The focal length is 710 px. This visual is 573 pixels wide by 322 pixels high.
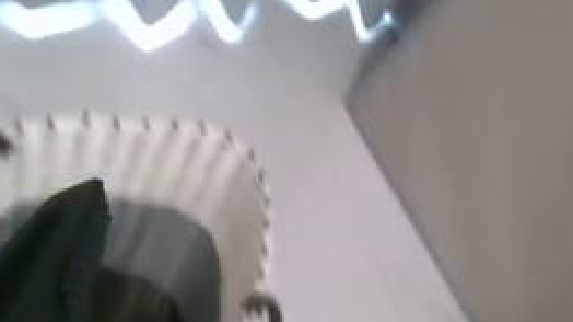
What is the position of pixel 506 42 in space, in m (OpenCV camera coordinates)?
(0.407, -0.219, 1.305)

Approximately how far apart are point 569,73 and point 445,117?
0.289 metres

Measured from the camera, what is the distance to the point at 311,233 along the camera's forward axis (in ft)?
4.561

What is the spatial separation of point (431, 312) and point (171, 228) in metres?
0.648

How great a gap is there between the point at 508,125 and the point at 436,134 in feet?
0.589

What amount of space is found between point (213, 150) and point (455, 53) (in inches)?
27.12

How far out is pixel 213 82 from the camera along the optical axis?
149.3 centimetres

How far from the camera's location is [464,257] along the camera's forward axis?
143.5cm

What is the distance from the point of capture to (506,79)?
1314mm

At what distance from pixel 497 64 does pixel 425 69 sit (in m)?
0.177

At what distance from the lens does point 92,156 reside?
0.860m

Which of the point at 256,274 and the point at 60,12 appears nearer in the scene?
the point at 256,274

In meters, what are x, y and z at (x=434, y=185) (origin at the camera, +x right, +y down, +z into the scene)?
(0.313, 0.049, 1.485)

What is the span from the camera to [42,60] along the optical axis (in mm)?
1360

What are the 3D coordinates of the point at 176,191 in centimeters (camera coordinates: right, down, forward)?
(-14.5, 4.0, 95.1)

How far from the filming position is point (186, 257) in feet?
3.318

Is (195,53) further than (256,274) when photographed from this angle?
Yes

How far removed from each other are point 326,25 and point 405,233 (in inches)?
21.68

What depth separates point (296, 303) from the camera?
4.254 ft

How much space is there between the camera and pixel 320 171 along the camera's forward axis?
147.8 cm
